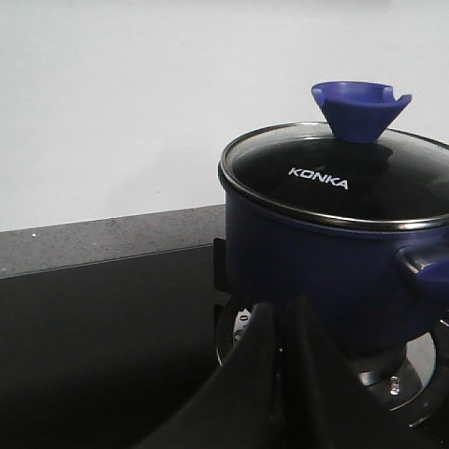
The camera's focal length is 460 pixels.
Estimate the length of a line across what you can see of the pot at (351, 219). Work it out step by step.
Actual span ≈ 13.6 cm
Edges: (398, 99), (400, 343)
Apparent span = √((400 − 398)² + (343 − 99)²) = 244 px
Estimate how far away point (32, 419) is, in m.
0.288
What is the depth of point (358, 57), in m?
0.558
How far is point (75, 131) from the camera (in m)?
0.467
